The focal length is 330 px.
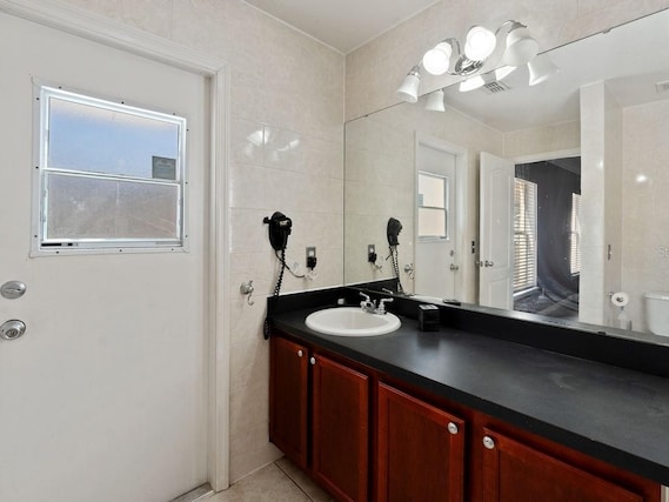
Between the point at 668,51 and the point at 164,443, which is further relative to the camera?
the point at 164,443

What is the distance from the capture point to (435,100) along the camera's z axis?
1.73 metres

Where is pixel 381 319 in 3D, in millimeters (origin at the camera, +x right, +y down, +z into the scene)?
(257, 371, 1791)

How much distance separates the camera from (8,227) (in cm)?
122

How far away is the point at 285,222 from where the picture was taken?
1.81m

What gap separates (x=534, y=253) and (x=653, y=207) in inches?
17.0

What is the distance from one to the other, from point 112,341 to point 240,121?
119cm

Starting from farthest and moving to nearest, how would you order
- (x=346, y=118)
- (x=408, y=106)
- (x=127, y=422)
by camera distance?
1. (x=346, y=118)
2. (x=408, y=106)
3. (x=127, y=422)

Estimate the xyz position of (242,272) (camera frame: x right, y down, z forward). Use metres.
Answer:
(-0.48, 0.11, 1.74)

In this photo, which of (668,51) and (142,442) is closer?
(668,51)

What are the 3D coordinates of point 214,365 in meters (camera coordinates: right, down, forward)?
(-0.60, 0.57, 1.66)

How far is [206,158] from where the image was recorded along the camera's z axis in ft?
5.47

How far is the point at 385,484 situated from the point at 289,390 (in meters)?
0.65

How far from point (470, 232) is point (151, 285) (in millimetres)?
1562

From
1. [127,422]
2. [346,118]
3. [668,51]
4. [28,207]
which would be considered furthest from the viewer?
[346,118]

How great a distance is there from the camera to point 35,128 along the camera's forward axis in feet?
4.12

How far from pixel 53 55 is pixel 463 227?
74.7 inches

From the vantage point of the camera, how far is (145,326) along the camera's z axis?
1.52 m

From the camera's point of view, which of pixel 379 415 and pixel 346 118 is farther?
pixel 346 118

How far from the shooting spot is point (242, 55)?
1717mm

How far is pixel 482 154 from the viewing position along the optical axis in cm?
159

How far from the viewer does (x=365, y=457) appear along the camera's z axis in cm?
132

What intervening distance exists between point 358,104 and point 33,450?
230 centimetres
